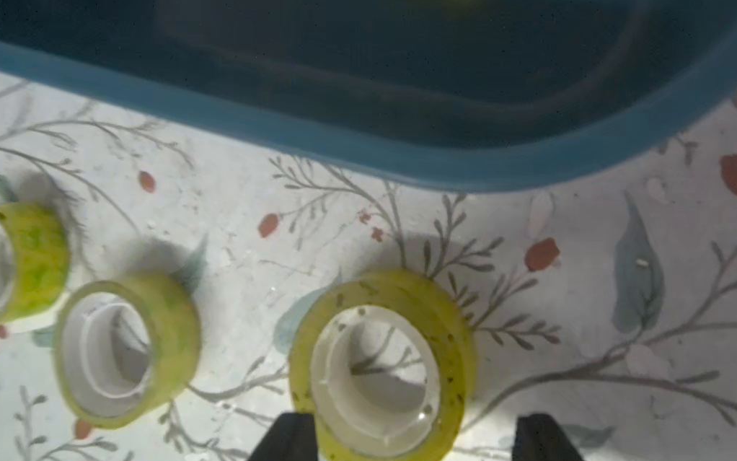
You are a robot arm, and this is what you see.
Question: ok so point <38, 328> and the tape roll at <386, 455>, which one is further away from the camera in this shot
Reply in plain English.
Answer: Between point <38, 328> and the tape roll at <386, 455>, the more distant from the lens is point <38, 328>.

